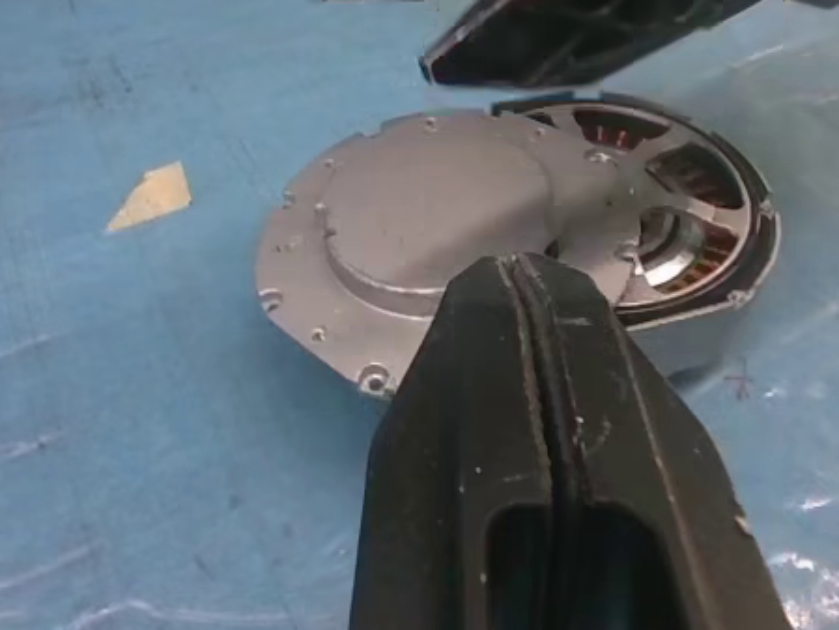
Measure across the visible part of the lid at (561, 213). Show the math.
Actual span ≈ 13.3 cm
Edges: (259, 291), (749, 166)
Span in the image = √((749 − 259)² + (291 − 166)²) = 506 px
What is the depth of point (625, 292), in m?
0.17
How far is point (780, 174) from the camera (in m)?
0.26
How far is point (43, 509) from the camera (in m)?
0.17
